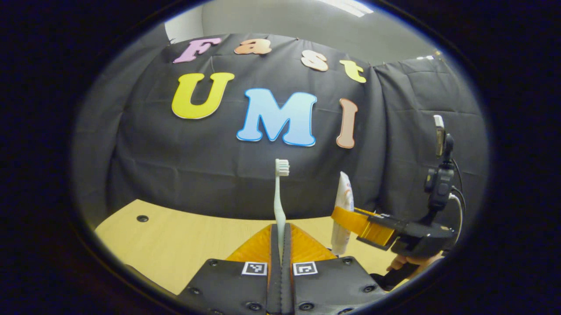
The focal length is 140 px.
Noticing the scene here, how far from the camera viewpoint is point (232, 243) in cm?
38.3

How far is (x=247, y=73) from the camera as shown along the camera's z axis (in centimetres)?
66.0

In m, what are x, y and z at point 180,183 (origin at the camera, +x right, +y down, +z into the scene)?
(-0.519, 0.137, 0.587)

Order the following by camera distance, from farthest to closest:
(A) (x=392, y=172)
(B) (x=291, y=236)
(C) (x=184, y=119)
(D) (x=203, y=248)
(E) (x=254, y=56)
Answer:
(A) (x=392, y=172)
(E) (x=254, y=56)
(C) (x=184, y=119)
(D) (x=203, y=248)
(B) (x=291, y=236)

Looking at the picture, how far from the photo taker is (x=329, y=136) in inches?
29.75

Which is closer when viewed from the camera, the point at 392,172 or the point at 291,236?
the point at 291,236

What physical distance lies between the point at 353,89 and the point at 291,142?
673 mm

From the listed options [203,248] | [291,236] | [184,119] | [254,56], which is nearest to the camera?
[291,236]

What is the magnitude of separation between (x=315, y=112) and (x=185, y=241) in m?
0.92

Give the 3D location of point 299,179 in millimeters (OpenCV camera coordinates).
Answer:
(101, 114, 733)

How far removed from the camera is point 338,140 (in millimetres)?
765

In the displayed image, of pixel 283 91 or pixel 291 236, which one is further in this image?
pixel 283 91

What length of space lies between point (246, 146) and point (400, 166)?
100.4cm

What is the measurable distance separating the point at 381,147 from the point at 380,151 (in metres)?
0.04

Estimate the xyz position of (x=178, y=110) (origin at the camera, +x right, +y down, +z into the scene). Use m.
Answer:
(-0.559, -0.311, 0.572)

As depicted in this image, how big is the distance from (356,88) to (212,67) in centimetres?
99.8

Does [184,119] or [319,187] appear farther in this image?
[319,187]

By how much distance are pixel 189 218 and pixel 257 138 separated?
0.55m

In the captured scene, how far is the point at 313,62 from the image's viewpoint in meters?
0.75

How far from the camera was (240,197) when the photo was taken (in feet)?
2.21

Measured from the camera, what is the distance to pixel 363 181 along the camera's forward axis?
2.715 feet

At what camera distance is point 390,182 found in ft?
2.50

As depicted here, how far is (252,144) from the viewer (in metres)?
0.68
